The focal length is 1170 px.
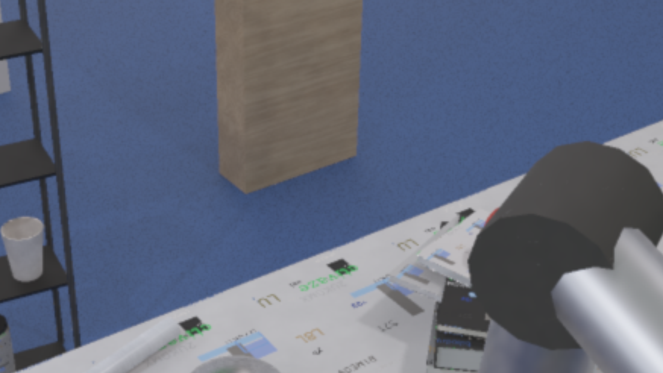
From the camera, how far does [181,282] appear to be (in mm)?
2840

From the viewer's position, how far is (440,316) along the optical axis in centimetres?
124.6

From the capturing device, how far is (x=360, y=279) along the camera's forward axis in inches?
56.10

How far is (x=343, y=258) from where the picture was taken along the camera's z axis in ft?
4.80

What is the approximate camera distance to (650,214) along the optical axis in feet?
1.72

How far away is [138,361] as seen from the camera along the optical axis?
1263 mm
